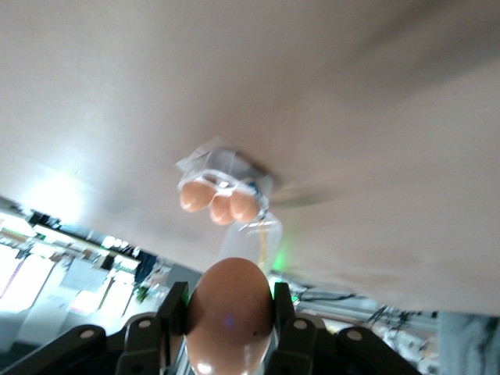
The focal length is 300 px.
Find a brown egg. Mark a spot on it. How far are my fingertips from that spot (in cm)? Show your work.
Where the fingertips would meet: pixel (232, 298), depth ≈ 16.4 cm
Brown egg: pixel (197, 194), depth ≈ 37.2 cm
Forward = object depth - fingertip depth = 37.2 - 16.4 = 20.8 cm
Right of the fingertips ≈ -5.6 cm
Down from the fingertips ≈ -5.2 cm
Total distance = √(forward² + right² + down²) = √(20.8² + (-5.6)² + (-5.2)²) = 22.2 cm
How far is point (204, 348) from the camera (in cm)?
13.5
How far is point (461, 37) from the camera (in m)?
0.17
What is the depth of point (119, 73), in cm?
28.5
